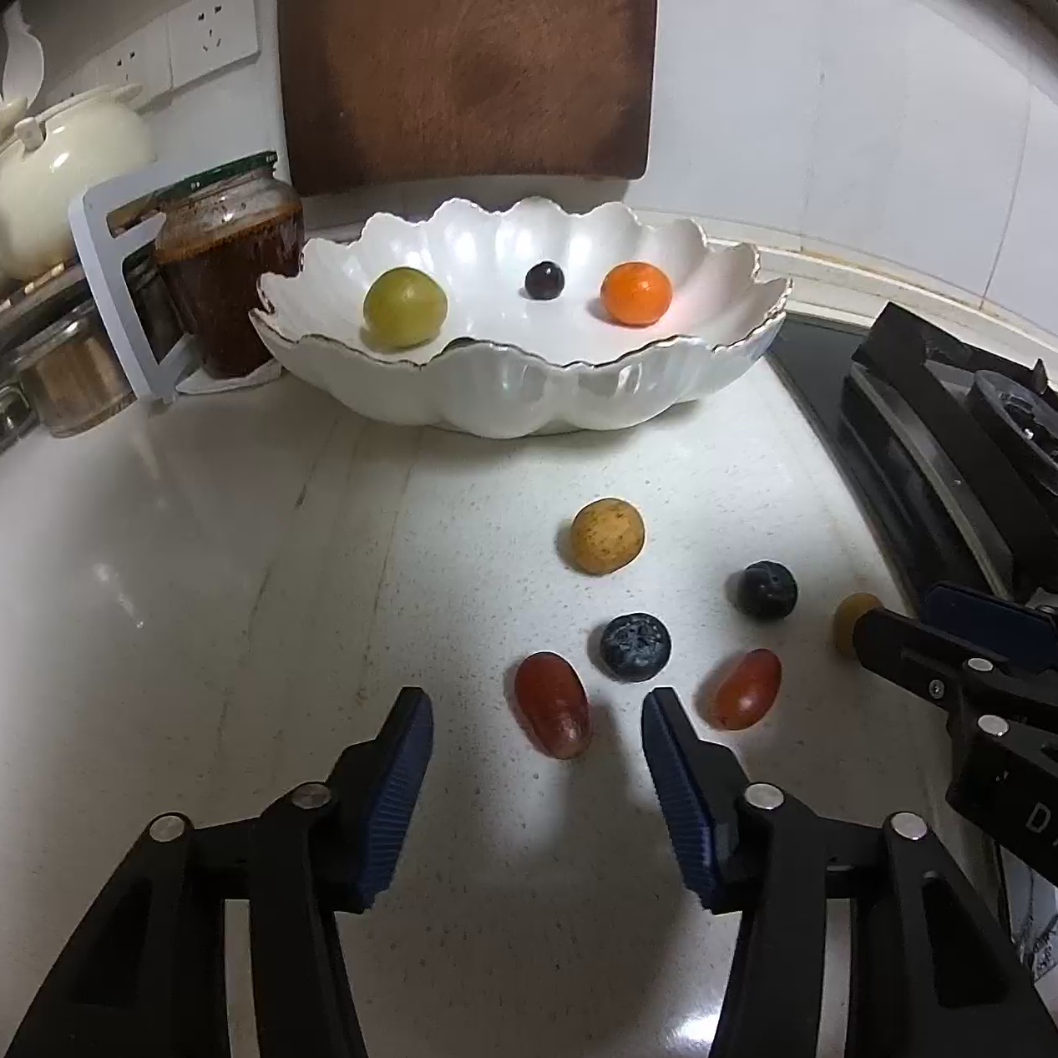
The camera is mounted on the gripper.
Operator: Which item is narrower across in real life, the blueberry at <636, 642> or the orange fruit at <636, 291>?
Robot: the blueberry
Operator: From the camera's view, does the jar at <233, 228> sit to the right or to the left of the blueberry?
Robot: left
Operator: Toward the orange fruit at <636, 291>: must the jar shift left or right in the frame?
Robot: right
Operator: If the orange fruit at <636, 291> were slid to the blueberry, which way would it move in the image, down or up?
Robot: down
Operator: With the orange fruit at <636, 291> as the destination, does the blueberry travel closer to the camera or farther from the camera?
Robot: farther
